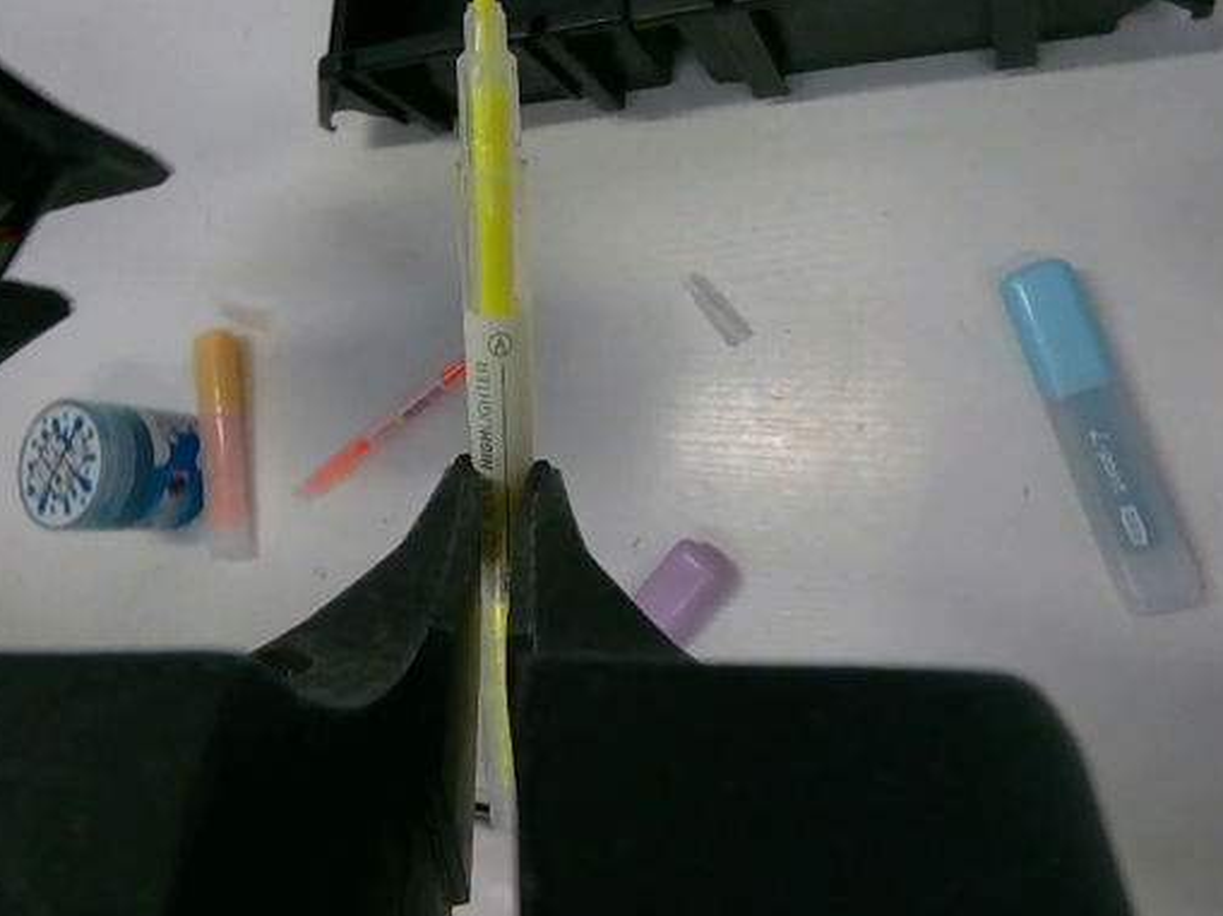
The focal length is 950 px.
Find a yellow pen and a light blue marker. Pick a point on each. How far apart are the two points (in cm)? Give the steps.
Yellow pen: pixel (498, 287), depth ≈ 12.6 cm
Light blue marker: pixel (1106, 448), depth ≈ 30.2 cm
Gap in the image plane ≈ 19.1 cm
Depth gap = 30.2 - 12.6 = 17.6 cm
Straight-line distance = √(gap in the image plane² + depth gap²) = √(19.1² + 17.6²) = 26.0 cm
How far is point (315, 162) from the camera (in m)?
0.495
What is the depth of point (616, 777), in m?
0.031
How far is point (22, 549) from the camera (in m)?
0.558
